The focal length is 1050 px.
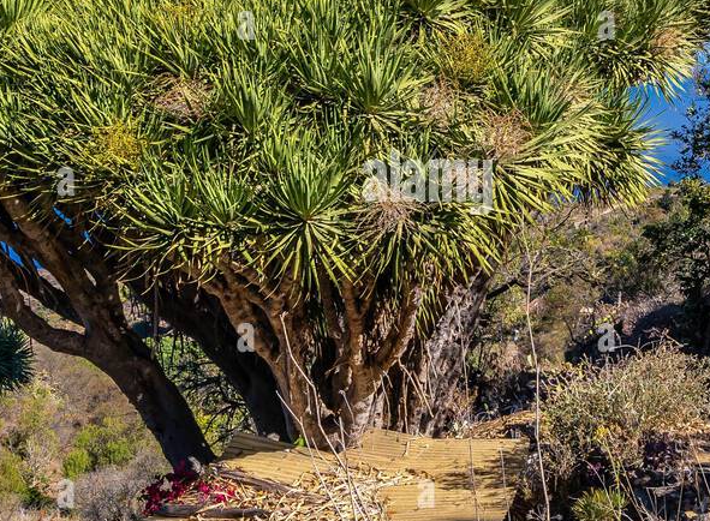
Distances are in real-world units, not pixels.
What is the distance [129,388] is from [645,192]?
454cm

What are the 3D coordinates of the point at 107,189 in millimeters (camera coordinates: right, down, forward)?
(-1382, -403, 5979)

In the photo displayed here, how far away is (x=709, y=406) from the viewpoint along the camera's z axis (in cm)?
604

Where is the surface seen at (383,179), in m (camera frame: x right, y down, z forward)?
(0.16, -0.45, 5.78)

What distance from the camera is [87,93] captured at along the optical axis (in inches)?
241

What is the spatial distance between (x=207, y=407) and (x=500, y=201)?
6.35m

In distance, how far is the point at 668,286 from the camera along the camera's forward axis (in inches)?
465

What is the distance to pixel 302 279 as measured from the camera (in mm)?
6464

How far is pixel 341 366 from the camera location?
755 cm

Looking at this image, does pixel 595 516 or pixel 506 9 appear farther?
pixel 506 9

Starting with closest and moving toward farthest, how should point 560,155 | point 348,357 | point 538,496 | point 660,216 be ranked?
point 538,496 → point 560,155 → point 348,357 → point 660,216

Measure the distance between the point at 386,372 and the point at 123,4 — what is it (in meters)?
3.13

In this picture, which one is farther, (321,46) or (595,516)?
(321,46)

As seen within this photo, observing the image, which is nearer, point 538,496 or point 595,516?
point 595,516

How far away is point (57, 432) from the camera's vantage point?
74.7 feet

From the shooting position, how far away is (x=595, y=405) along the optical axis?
5.45m

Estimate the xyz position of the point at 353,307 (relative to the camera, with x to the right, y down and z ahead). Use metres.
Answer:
(0.00, 0.31, 6.89)

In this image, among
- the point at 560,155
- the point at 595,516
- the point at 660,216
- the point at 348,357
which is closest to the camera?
the point at 595,516

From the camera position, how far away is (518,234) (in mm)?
6826

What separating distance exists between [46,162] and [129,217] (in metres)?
0.82

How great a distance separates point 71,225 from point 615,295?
695 cm

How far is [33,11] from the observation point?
6.82m

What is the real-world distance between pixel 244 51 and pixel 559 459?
2894 mm
